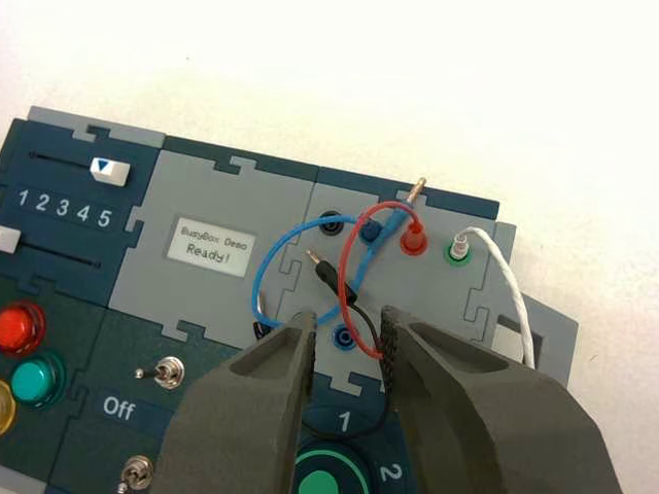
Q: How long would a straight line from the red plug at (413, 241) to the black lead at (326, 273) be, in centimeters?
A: About 4.7 cm.
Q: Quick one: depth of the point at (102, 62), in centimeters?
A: About 38.5 cm.
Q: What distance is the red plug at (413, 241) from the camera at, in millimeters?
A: About 227 mm.
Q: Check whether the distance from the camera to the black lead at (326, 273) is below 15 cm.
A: No.
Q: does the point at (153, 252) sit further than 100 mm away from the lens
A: Yes.
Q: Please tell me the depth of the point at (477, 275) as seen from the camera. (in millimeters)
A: About 223 mm.
